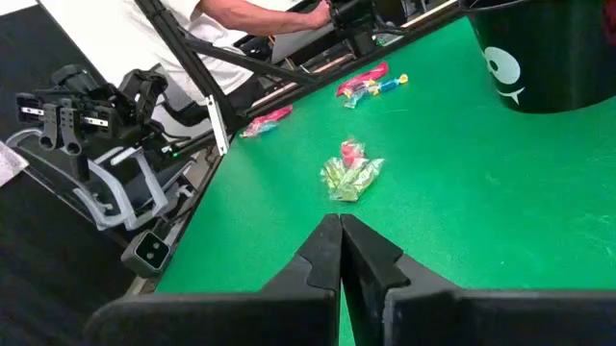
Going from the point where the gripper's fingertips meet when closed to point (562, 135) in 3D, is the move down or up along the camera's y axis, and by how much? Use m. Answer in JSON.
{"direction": "up", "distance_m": 0.052}

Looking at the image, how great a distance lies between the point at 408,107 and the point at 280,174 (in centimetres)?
21.1

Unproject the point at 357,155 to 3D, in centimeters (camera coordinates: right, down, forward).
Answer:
(5.4, -2.3, 38.7)

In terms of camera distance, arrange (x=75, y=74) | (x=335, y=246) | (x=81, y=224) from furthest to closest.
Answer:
1. (x=81, y=224)
2. (x=75, y=74)
3. (x=335, y=246)

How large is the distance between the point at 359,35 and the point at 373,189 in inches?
17.70

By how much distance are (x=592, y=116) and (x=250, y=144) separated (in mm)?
526

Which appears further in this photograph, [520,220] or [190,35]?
[190,35]

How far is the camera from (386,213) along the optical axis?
0.300 metres

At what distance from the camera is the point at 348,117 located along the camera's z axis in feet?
1.687

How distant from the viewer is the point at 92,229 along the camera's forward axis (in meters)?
1.913

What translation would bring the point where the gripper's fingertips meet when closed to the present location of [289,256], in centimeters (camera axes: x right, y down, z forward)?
(-3.6, 6.6, 21.1)

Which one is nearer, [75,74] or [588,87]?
[588,87]

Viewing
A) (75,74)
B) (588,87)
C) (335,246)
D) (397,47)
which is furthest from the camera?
(397,47)

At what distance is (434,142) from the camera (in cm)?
35.0

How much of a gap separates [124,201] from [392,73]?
167.9cm

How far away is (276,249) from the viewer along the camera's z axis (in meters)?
0.339

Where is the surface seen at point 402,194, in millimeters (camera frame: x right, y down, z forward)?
(88, 21, 309)

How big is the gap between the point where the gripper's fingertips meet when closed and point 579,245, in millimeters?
183

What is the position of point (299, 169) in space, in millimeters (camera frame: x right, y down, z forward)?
(-20, -6, 455)

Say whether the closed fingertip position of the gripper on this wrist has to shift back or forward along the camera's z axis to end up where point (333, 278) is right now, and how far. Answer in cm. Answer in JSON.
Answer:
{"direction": "back", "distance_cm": 4.6}

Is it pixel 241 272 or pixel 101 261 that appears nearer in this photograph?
pixel 241 272

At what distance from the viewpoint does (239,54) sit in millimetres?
694

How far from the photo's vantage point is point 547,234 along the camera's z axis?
211 millimetres

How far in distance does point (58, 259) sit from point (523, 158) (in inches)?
87.88

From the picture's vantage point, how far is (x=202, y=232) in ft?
1.476

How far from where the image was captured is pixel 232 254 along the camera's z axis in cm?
37.1

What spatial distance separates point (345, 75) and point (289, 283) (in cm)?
69.0
